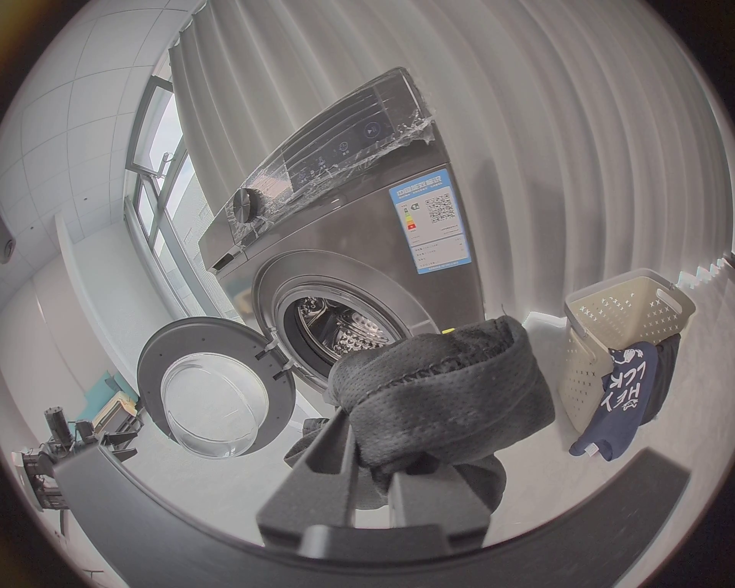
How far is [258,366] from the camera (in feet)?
1.511

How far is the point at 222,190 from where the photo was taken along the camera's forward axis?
0.925 m

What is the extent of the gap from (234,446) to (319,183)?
636 mm

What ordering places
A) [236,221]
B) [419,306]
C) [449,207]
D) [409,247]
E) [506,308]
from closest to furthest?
[449,207]
[409,247]
[419,306]
[236,221]
[506,308]

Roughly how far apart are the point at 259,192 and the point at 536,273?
101.9 cm

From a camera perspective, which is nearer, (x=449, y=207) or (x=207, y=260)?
(x=449, y=207)

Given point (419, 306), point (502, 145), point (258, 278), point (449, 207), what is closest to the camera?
point (449, 207)

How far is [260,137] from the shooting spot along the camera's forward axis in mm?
702

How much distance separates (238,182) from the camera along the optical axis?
86.1 cm

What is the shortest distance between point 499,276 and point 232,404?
101.0 cm

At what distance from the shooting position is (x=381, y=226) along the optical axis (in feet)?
0.778

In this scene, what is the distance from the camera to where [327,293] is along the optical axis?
0.333 metres

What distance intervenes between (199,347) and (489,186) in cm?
99.4

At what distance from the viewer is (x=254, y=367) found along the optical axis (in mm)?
457

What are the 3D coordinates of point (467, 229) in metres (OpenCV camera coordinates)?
(0.112, -0.073, 0.204)

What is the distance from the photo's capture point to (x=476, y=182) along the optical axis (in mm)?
613

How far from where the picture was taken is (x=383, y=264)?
26.4 centimetres

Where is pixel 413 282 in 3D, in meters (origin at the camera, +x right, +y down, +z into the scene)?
(0.060, -0.014, 0.262)

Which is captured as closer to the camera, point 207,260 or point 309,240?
point 309,240

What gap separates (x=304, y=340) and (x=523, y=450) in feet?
2.381

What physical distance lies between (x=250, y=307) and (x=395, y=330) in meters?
0.373

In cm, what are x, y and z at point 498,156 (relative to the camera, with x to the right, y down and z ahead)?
(43.6, -45.6, 50.7)

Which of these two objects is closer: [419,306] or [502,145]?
[419,306]
